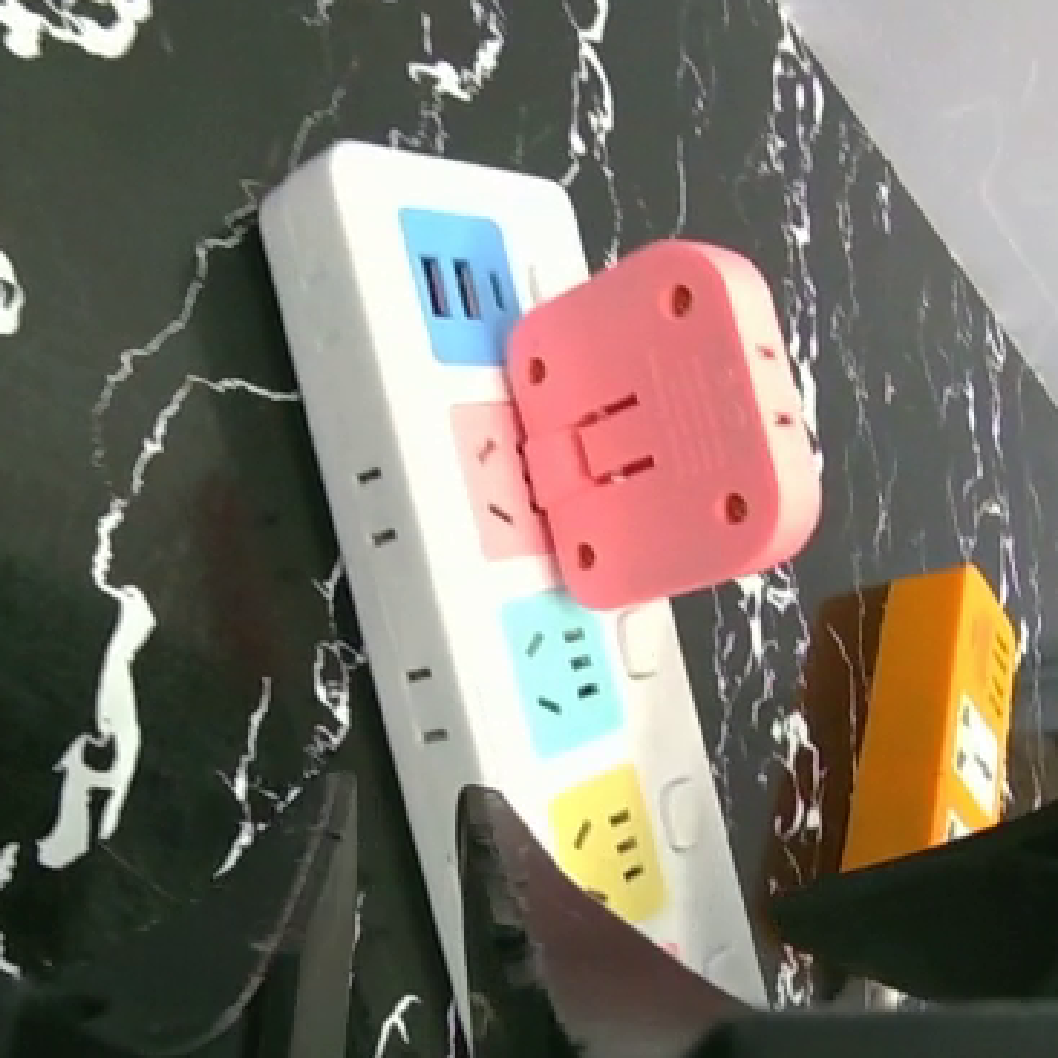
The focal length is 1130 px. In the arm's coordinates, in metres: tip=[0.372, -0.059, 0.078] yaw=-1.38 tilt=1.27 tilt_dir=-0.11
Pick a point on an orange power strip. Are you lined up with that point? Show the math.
Orange power strip: pixel (929, 765)
Spot straight below the gripper: (137, 863)
Error right in the picture ≈ 0.282 m
Error up in the picture ≈ 0.056 m
Picture right, in the arm's axes = (cos(yaw), sin(yaw)) = (cos(-1.38), sin(-1.38)) = (0.190, -0.982)
Picture up, in the arm's axes = (-sin(yaw), cos(yaw)) = (0.982, 0.190)
Move = error right × picture right + error up × picture up = 0.282 × (0.190, -0.982) + 0.056 × (0.982, 0.190) = (0.109, -0.266) m
New position = tip + move = (0.372, -0.059) + (0.109, -0.266) = (0.481, -0.325) m
Length of the move = √(0.109² + (-0.266)²) = 0.287 m
Lined up (within 0.02 m)? 0.287 ≥ 0.02, so no
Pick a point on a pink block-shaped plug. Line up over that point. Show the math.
Pink block-shaped plug: pixel (667, 448)
Spot straight below the gripper: (137, 863)
Error right in the picture ≈ 0.067 m
Error up in the picture ≈ 0.080 m
Picture right, in the arm's axes = (cos(yaw), sin(yaw)) = (cos(-1.38), sin(-1.38)) = (0.190, -0.982)
Picture up, in the arm's axes = (-sin(yaw), cos(yaw)) = (0.982, 0.190)
Move = error right × picture right + error up × picture up = 0.067 × (0.190, -0.982) + 0.080 × (0.982, 0.190) = (0.091, -0.051) m
New position = tip + move = (0.372, -0.059) + (0.091, -0.051) = (0.463, -0.110) m
Length of the move = √(0.091² + (-0.051)²) = 0.104 m
Lined up before the move (within 0.02 m)? 0.104 ≥ 0.02, so no
